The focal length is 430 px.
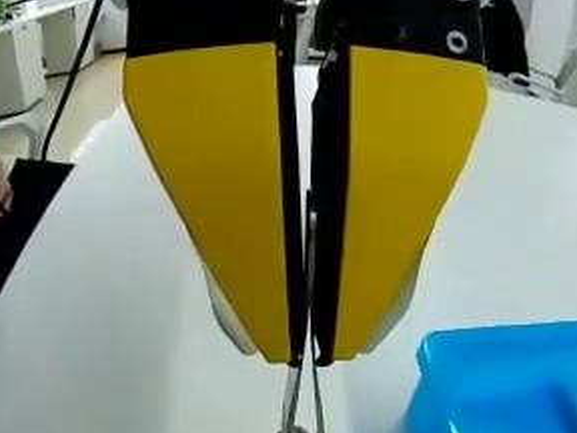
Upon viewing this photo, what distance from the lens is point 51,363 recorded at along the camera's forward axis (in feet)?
0.668

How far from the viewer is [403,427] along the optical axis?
0.598 ft

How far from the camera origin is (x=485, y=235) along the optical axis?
1.068 feet

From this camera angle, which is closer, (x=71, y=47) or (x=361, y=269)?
(x=361, y=269)

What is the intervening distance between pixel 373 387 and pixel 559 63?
422.6 centimetres

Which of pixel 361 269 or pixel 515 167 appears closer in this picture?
pixel 361 269

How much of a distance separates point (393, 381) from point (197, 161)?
0.190 m

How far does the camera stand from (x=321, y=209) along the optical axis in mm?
65

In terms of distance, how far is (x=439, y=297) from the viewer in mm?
262

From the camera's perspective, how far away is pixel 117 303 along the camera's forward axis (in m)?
0.245

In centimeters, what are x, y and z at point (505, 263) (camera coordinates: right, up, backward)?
(16.7, -3.1, -29.5)

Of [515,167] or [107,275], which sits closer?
[107,275]

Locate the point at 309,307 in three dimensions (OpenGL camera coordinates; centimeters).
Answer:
(0.3, -1.5, -6.9)

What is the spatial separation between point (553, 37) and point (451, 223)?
4.173 m

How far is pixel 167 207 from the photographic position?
1.100 feet

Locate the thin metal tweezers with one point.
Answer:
[303,423]

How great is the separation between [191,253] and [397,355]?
0.154m

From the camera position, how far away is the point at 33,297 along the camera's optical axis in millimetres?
245
